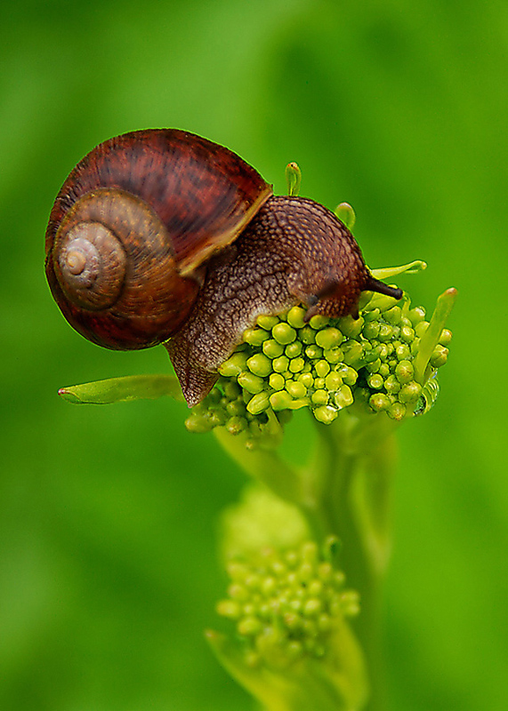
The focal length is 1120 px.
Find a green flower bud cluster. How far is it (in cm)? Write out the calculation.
Pixel: (321, 369)
Edges: (193, 408), (449, 333)
Size in pixels = sqrt((449 - 193)**2 + (408 - 333)**2) = 267 px
Physical size ~ 2.6 cm
Distance = focal length * physical size / size in pixels = 1120 * 2.6 / 267 = 10.9 cm
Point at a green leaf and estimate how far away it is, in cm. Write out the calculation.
Pixel: (123, 389)
Edges: (60, 395), (179, 385)
Size in pixels = sqrt((179 - 60)**2 + (395 - 385)**2) = 119 px
Physical size ~ 1.2 cm
Distance = focal length * physical size / size in pixels = 1120 * 1.2 / 119 = 11.3 cm
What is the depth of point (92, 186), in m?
0.112
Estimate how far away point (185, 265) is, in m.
0.112
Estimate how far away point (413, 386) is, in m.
0.108
